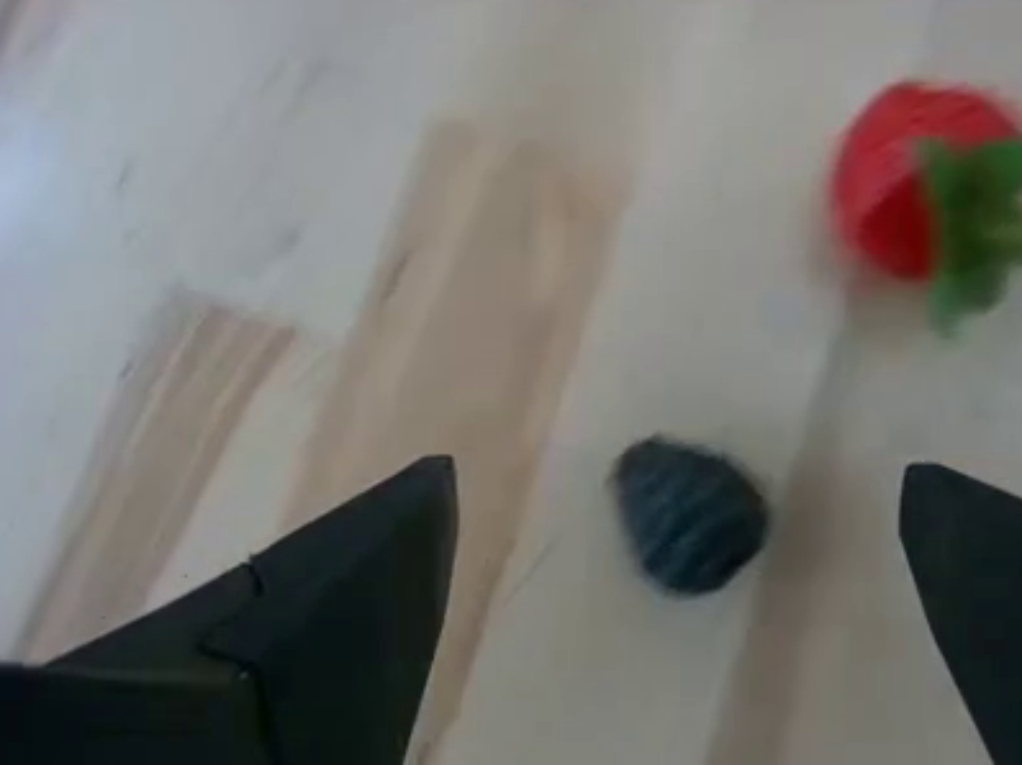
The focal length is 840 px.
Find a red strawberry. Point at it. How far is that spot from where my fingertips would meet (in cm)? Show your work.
Where the fingertips would meet: at (682, 494), depth ≈ 11.0 cm
Red strawberry: at (938, 222), depth ≈ 12.8 cm
Forward = object depth - fingertip depth = 12.8 - 11.0 = 1.8 cm
Right of the fingertips ≈ 4.1 cm
Down from the fingertips ≈ -3.9 cm
Straight-line distance = sqrt(forward^2 + right^2 + down^2) = sqrt(1.8^2 + 4.1^2 + (-3.9)^2) = 5.9 cm
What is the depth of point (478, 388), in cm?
15.7
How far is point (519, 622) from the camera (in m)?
0.15
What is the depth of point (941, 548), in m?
0.10
